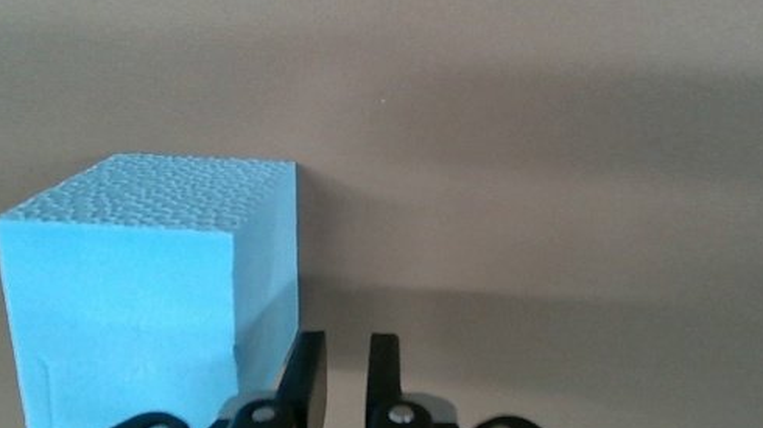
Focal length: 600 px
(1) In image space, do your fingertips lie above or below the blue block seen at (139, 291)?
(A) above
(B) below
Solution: (B) below
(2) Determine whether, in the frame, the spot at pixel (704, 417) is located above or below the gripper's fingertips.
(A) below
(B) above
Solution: (A) below
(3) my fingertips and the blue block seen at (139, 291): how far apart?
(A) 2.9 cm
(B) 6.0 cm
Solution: (B) 6.0 cm
